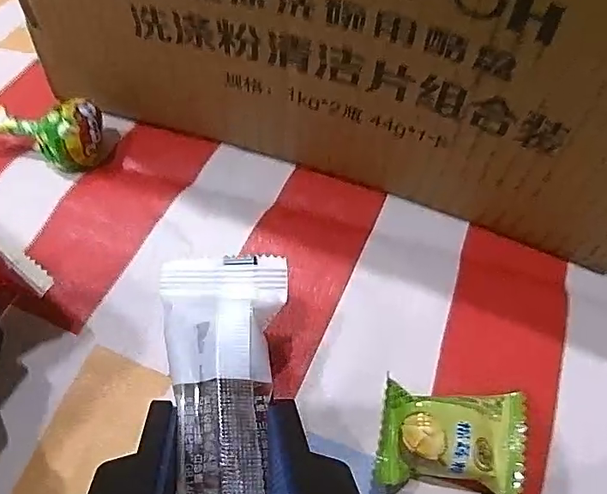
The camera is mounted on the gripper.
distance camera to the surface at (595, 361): 0.155 m
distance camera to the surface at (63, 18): 0.154 m
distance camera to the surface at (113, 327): 0.150 m
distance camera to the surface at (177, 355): 0.116 m
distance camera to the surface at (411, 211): 0.180 m
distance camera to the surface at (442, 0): 0.112 m
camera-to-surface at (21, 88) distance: 0.207 m
